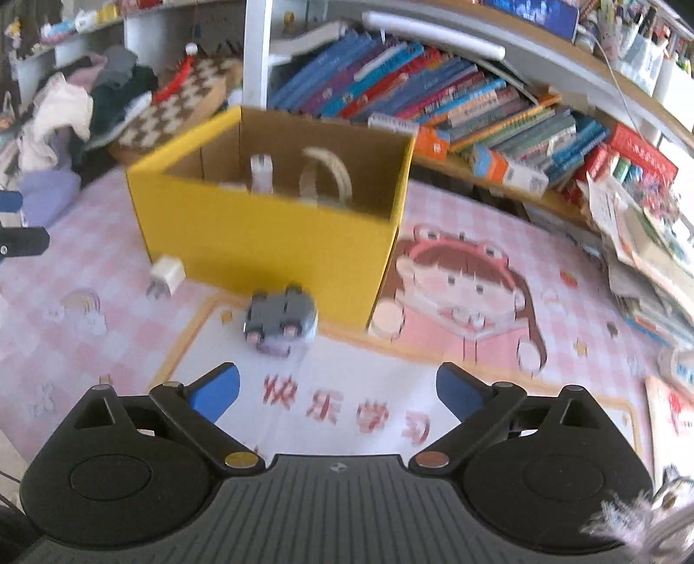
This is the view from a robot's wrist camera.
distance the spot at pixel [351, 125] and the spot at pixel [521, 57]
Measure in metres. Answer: about 0.468 metres
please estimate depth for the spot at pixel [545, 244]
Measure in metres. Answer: about 0.455 metres
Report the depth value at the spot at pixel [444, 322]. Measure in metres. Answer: about 0.316 metres
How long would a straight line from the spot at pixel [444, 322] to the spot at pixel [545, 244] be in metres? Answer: about 0.297 metres
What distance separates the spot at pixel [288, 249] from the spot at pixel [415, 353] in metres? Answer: about 0.146 metres
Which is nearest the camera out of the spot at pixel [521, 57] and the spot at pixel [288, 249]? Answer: the spot at pixel [288, 249]
